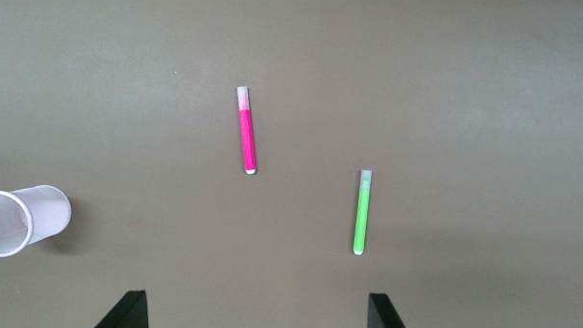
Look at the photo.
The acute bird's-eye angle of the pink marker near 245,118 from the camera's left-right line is 85°.
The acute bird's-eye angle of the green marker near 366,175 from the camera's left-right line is 86°.
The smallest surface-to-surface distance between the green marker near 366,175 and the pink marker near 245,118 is 159 mm.
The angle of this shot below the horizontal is 85°.
